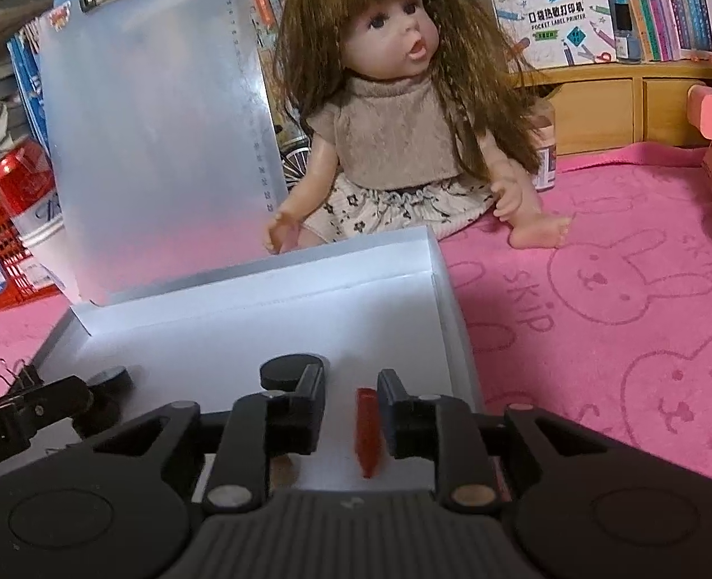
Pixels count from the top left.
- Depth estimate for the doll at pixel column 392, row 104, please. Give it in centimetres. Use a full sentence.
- From the lens, the doll at pixel column 392, row 104 is about 26.7 cm away.
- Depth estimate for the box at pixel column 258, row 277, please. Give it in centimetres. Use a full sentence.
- From the lens, the box at pixel column 258, row 277 is about 27.7 cm away.
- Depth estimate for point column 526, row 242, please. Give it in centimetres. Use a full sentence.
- From the lens, point column 526, row 242 is about 26.4 cm away.
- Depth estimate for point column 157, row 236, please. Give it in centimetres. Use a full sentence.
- From the lens, point column 157, row 236 is about 34.0 cm away.
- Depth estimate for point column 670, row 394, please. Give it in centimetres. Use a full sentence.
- From the lens, point column 670, row 394 is about 15.3 cm away.
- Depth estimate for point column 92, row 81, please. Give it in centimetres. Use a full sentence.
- From the lens, point column 92, row 81 is about 30.5 cm away.
